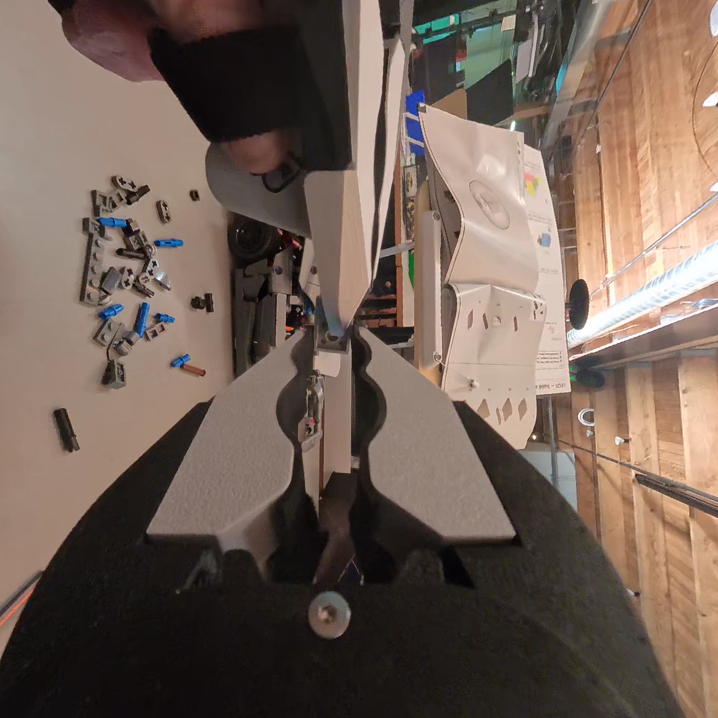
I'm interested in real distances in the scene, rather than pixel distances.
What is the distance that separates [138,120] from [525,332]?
0.531 meters

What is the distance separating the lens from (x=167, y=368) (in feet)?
0.819

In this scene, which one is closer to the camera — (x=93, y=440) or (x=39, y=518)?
(x=39, y=518)

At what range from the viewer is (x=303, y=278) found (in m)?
0.327

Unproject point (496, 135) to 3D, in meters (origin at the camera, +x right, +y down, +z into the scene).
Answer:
(0.208, -0.344, 0.580)

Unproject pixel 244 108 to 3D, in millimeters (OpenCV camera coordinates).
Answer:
(-31, -67, 96)

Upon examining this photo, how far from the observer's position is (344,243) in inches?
4.52

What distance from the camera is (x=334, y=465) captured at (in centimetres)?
61.5

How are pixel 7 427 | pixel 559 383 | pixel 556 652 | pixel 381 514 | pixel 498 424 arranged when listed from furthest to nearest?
pixel 559 383 → pixel 498 424 → pixel 7 427 → pixel 381 514 → pixel 556 652

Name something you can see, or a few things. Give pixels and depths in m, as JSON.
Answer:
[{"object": "small grey plate", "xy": [331, 342], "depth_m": 0.148}, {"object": "open booklet", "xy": [488, 239], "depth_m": 0.507}]

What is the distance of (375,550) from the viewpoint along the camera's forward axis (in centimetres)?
48.4

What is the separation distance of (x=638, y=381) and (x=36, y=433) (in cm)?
623.2

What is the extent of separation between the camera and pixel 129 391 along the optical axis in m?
0.218

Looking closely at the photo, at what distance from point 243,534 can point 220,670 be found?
22 mm

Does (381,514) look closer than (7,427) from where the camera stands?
Yes

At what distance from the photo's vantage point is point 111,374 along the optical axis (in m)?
0.200

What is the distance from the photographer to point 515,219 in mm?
570

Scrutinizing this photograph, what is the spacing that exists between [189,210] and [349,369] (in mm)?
470
